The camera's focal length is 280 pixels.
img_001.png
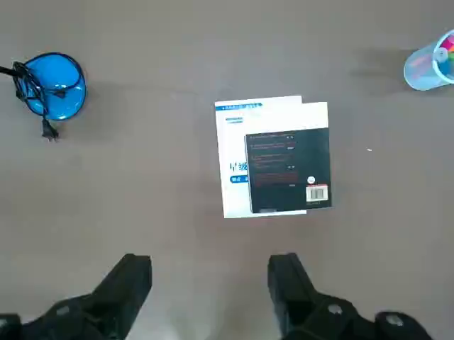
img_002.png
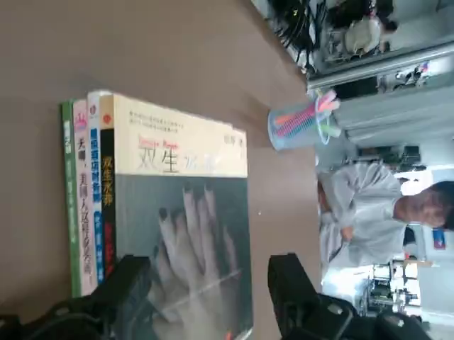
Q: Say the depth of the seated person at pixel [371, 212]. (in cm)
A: Around 119.9 centimetres
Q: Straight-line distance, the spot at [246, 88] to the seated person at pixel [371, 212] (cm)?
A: Around 99.5 centimetres
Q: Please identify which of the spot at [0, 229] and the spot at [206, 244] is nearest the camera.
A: The spot at [0, 229]
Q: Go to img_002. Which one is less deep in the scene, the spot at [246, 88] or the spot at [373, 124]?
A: The spot at [246, 88]
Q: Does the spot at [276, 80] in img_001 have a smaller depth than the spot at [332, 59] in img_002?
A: Yes
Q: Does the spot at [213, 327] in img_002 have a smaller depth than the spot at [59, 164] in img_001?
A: Yes
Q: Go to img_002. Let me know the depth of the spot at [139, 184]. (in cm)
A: Around 18.5 centimetres
